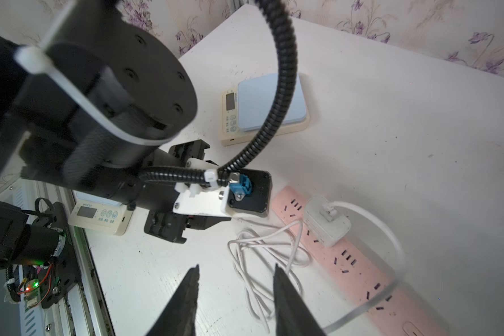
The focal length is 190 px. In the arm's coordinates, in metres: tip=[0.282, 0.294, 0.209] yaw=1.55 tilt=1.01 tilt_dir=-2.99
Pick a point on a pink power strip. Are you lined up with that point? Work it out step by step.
Pink power strip: pixel (400, 320)
Spot straight below the gripper: (272, 285)
Error right in the picture: about 0.131 m
Error up in the picture: about -0.028 m
Picture right, in the arm's axes = (cos(yaw), sin(yaw)) = (cos(1.55), sin(1.55)) = (0.021, 1.000)
Picture up, in the arm's axes = (-sin(yaw), cos(yaw)) = (-1.000, 0.021)
Move = error right * picture right + error up * picture up = 0.131 * (0.021, 1.000) + (-0.028) * (-1.000, 0.021) = (0.031, 0.130) m
Target = tip + move = (0.282, 0.294) + (0.031, 0.130) = (0.313, 0.424) m
Distance to move = sqrt(0.031^2 + 0.130^2) = 0.134 m
Lined up (within 0.02 m)? 0.134 >= 0.02, so no
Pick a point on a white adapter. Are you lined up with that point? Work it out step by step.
White adapter: pixel (326, 223)
Spot straight below the gripper: (272, 285)
Error right in the picture: about 0.070 m
Error up in the picture: about 0.052 m
Picture right, in the arm's axes = (cos(yaw), sin(yaw)) = (cos(1.55), sin(1.55)) = (0.021, 1.000)
Picture up, in the arm's axes = (-sin(yaw), cos(yaw)) = (-1.000, 0.021)
Move = error right * picture right + error up * picture up = 0.070 * (0.021, 1.000) + 0.052 * (-1.000, 0.021) = (-0.051, 0.071) m
Target = tip + move = (0.282, 0.294) + (-0.051, 0.071) = (0.231, 0.365) m
Distance to move = sqrt((-0.051)^2 + 0.071^2) = 0.087 m
Lined up (within 0.02 m)? 0.087 >= 0.02, so no
